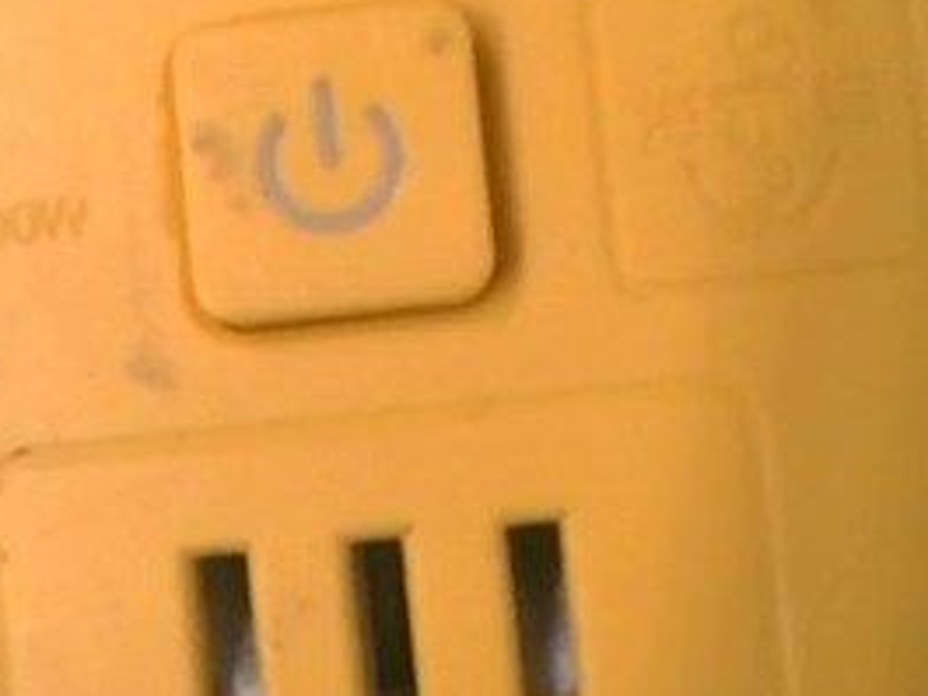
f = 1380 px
What's the range from the camera to the power button at (327,124) (centimetres)? Round it. Return JSON. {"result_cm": 6}
